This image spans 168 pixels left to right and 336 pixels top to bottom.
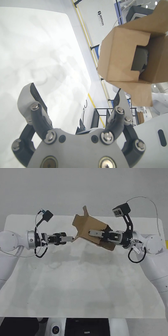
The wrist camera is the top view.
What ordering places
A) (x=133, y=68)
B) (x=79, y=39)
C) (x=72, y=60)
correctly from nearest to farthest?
1. (x=133, y=68)
2. (x=72, y=60)
3. (x=79, y=39)

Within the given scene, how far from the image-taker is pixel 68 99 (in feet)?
1.331

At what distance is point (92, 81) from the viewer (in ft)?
8.519

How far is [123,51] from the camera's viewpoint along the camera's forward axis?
0.115 m

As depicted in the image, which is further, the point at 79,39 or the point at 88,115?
the point at 79,39

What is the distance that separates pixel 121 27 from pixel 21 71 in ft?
0.877

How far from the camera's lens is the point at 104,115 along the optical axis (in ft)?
8.415

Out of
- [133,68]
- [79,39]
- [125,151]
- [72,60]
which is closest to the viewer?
[125,151]

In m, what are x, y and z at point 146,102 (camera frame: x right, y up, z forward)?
(0.107, -0.031, 0.130)

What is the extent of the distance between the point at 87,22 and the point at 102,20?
480 millimetres

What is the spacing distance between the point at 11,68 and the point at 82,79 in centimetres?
45.8

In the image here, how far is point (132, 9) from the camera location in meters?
0.164

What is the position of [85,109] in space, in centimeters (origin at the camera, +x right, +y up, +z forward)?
(4.1, -62.5, 188.2)

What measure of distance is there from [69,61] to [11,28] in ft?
0.996

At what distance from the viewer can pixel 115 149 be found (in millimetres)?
50

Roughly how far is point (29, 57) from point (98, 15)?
2.925 meters

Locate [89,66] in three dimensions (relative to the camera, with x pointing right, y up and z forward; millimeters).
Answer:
(193, 584, 2587)

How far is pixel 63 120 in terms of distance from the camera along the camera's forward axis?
34.9 cm

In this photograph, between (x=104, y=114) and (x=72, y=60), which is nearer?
(x=72, y=60)

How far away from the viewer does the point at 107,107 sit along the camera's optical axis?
3.738 metres

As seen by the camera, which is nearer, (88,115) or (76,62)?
(76,62)

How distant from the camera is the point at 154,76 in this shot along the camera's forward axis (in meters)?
0.124
